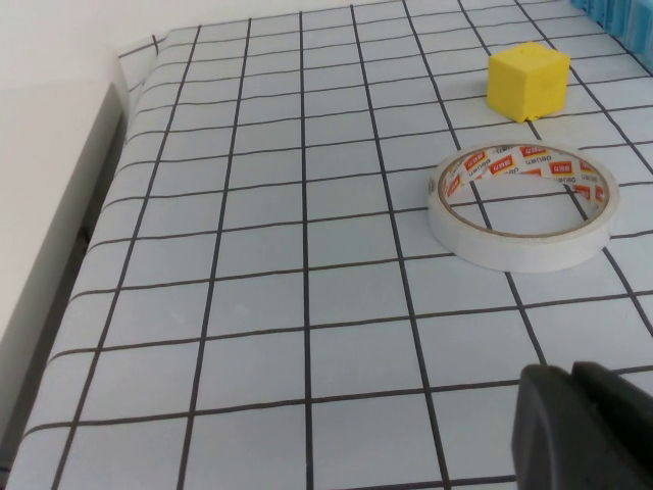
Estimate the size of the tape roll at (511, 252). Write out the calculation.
Actual size ≈ 9.4 cm
Opposite edges: (429, 206), (616, 206)
Apparent size = 616 - 429 = 187 px
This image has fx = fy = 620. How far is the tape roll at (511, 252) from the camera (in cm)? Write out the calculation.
Depth = focal length * actual size / apparent size = 620 * 9.4 / 187 = 31.2 cm
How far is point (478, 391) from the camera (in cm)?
26.2
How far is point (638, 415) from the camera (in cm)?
9.2
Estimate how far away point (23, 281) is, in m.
0.41
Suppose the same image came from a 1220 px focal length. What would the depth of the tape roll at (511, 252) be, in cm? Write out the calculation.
Depth = focal length * actual size / apparent size = 1220 * 9.4 / 187 = 61.3 cm
